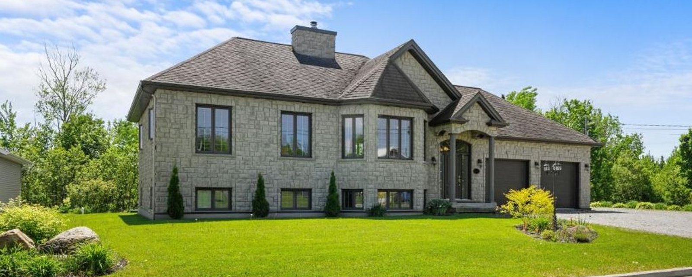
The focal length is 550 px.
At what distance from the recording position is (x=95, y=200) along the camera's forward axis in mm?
28750

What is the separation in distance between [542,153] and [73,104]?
35.2m

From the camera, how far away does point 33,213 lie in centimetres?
1189

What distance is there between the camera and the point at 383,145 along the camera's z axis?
21.3 metres

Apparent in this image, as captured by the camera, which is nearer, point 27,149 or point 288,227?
point 288,227

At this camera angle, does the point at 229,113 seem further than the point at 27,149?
No

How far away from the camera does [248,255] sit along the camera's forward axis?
11.1 metres

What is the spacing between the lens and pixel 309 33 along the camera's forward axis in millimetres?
24672

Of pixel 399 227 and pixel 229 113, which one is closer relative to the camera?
pixel 399 227

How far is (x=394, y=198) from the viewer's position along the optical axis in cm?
2162

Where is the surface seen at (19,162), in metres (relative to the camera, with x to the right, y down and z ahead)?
(-16.72, 1.25, 28.38)

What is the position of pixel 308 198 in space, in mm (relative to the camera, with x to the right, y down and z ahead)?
(-1436, 2282, 21250)

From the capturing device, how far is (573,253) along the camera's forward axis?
508 inches

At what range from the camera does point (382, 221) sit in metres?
18.1

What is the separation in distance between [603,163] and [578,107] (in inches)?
248

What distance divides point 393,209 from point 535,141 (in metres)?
9.04

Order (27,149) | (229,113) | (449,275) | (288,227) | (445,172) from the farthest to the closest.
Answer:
(27,149) > (445,172) > (229,113) > (288,227) > (449,275)

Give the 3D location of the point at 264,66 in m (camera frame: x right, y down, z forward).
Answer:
(-3.27, -2.87, 22.22)

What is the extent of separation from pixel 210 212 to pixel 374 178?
20.1 ft

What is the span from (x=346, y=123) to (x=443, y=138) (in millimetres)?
4745

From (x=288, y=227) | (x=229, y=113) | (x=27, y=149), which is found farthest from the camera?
(x=27, y=149)

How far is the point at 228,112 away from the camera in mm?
20062

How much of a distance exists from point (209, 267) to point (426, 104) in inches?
540
